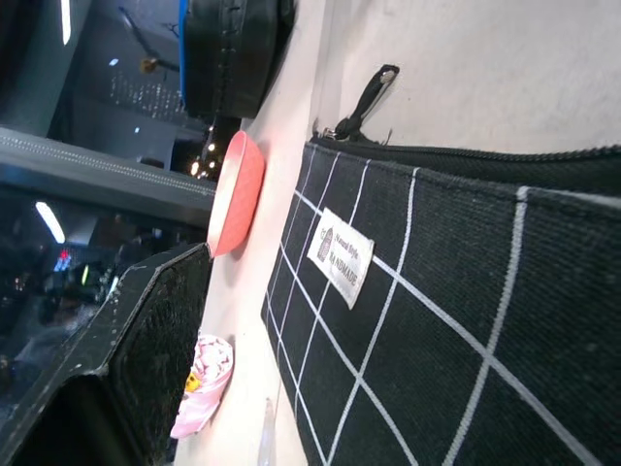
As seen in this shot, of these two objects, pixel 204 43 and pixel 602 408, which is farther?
pixel 204 43

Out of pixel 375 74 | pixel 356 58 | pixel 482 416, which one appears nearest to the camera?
pixel 482 416

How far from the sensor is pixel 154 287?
7.0 centimetres

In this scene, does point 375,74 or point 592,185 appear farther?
point 375,74

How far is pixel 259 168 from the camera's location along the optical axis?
0.430 m

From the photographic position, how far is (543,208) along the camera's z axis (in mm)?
74

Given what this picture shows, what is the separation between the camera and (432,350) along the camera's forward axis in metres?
0.101

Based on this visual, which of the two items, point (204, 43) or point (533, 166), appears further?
point (204, 43)

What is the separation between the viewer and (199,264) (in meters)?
0.094

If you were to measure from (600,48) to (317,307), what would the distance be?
5.37 inches

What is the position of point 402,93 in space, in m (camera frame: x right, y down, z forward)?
(0.043, -0.067, 0.179)

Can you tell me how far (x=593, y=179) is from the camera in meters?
0.079

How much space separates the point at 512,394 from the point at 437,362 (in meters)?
0.024

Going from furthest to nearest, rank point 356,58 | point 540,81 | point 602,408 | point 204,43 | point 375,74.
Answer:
point 204,43 > point 356,58 > point 375,74 > point 540,81 > point 602,408

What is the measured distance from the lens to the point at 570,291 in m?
0.070

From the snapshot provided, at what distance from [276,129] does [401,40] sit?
0.247 meters

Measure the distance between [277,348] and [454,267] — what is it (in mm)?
155

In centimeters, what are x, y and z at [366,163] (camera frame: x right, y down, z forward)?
(2.3, -3.0, 15.7)

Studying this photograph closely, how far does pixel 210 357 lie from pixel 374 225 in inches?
10.48

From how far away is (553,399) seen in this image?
2.66 inches

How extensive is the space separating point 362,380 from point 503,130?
92mm

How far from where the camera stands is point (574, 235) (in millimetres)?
69

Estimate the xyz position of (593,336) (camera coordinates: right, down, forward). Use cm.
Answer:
(4.9, 1.7, 6.5)
